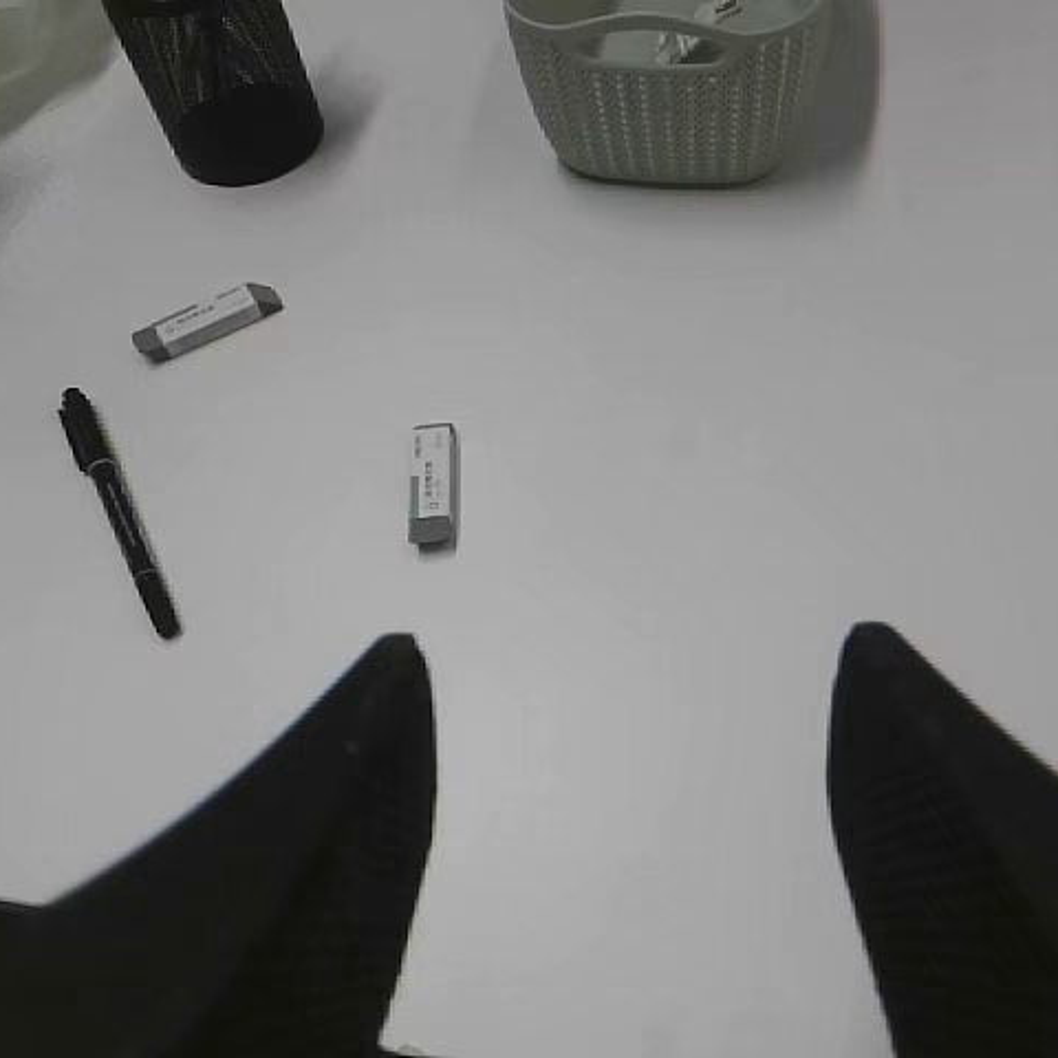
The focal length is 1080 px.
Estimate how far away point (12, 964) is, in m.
0.06
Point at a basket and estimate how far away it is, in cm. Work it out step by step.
Position in the image: (624, 111)
Opposite edges: (530, 92), (812, 92)
Span in pixels = 812 − 530 = 282 px
Actual span ≈ 12.9 cm
Depth = focal length × actual span / span in pixels = 1080 × 12.9 / 282 = 49.4 cm
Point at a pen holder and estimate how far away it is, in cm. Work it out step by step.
Position in the image: (217, 65)
Opposite edges: (153, 105), (294, 42)
Span in pixels = √((294 − 153)² + (105 − 42)²) = 154 px
Actual span ≈ 7.4 cm
Depth = focal length × actual span / span in pixels = 1080 × 7.4 / 154 = 51.9 cm
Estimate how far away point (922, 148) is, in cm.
53.4
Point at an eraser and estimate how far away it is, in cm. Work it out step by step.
Position in the image: (247, 303)
Opposite edges: (139, 351), (274, 291)
Span in pixels = √((274 − 139)² + (351 − 291)²) = 148 px
Actual span ≈ 6.3 cm
Depth = focal length × actual span / span in pixels = 1080 × 6.3 / 148 = 46.0 cm
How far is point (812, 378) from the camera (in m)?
0.45
